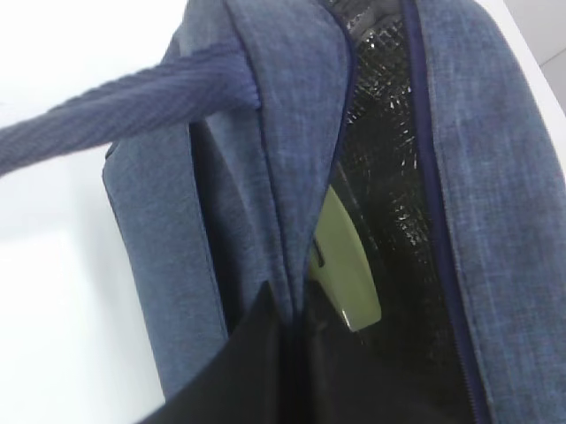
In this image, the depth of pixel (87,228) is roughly 9.4in.
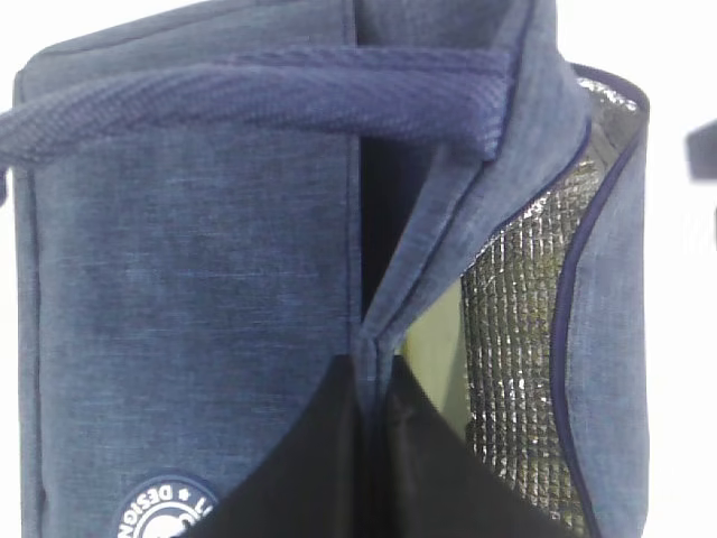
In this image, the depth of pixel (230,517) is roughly 2.5in.
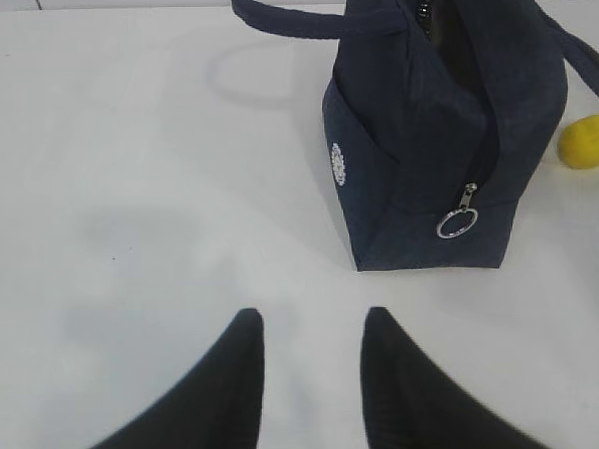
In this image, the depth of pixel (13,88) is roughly 21.2in.
